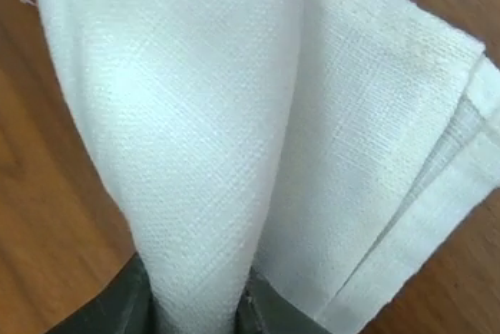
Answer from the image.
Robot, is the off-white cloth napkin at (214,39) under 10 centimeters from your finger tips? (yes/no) Yes.
